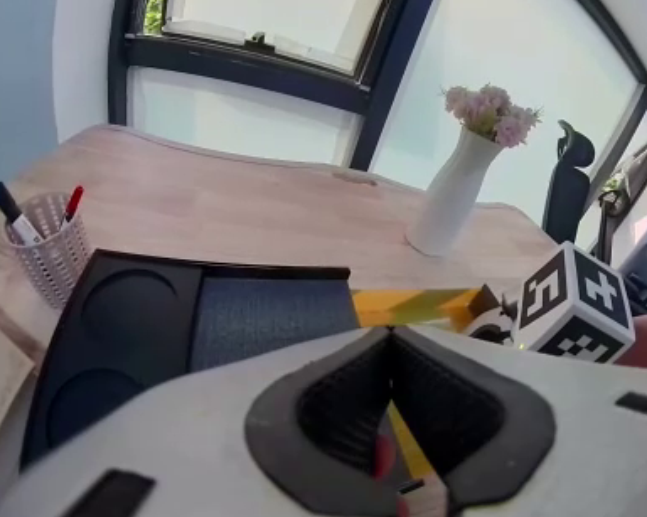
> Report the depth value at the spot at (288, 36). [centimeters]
76.2 cm.
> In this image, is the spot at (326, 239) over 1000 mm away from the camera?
No.
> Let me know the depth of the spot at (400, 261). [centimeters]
42.8 cm.
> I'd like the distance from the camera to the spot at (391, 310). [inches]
13.3 in.
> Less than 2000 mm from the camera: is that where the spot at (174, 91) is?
Yes.
